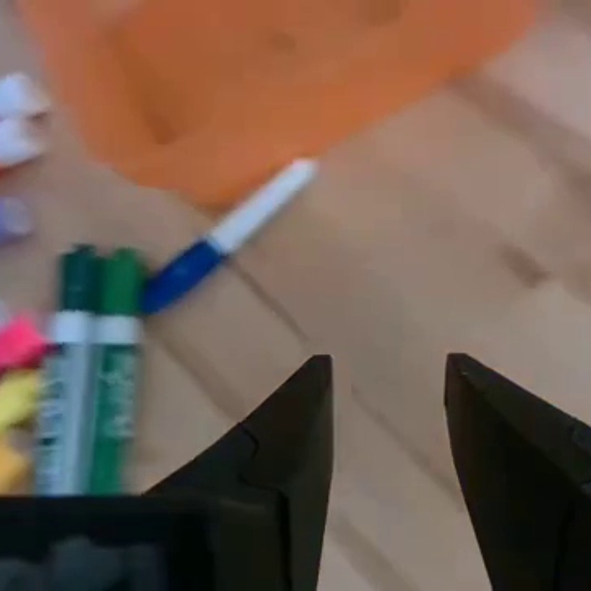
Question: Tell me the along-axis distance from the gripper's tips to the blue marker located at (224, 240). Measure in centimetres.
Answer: 11.4 cm

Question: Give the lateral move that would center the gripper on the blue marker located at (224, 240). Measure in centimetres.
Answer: left 6.2 cm

